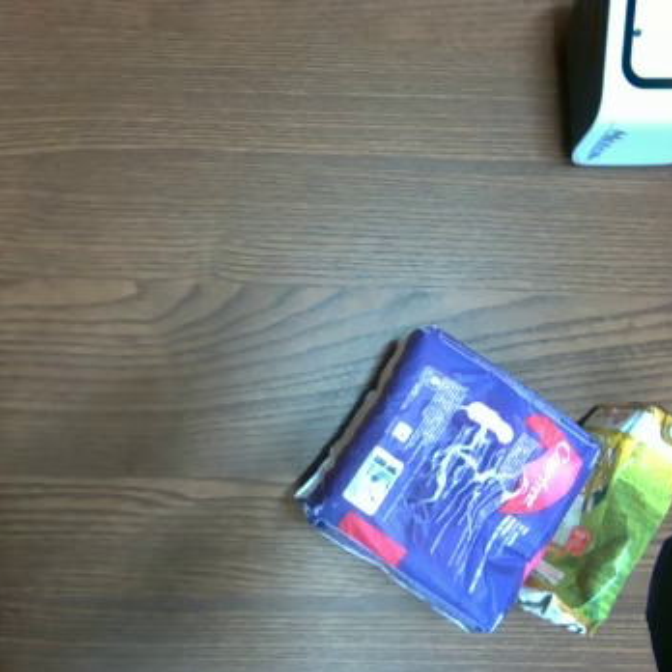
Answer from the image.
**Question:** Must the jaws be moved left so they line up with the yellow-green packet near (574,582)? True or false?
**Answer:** False.

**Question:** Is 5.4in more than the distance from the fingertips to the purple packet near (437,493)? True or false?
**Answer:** False.

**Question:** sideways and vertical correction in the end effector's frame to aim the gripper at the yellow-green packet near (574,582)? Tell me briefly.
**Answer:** Move 5.7in right and 7.6in down.

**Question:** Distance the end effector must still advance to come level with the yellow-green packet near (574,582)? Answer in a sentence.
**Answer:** The along-axis distance from the fingertips to the yellow-green packet near (574,582) works out to 7.1in.

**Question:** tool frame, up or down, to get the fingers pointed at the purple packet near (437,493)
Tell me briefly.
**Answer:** The gripper should go down.

